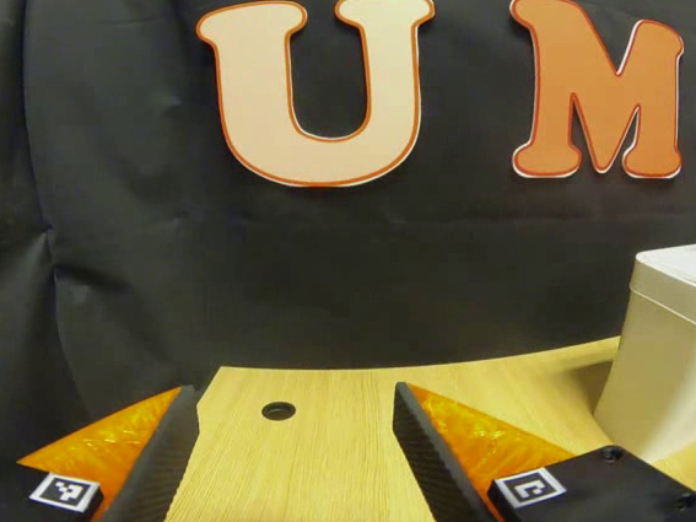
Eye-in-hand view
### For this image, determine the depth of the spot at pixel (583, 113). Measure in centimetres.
Approx. 47.8 centimetres.

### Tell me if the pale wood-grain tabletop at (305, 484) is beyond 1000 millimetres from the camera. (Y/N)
N.

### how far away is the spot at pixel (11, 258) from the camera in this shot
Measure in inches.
Approx. 15.3 inches.

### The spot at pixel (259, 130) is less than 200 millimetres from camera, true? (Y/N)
N.

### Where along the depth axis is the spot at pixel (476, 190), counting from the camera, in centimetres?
Approx. 54.9 centimetres.

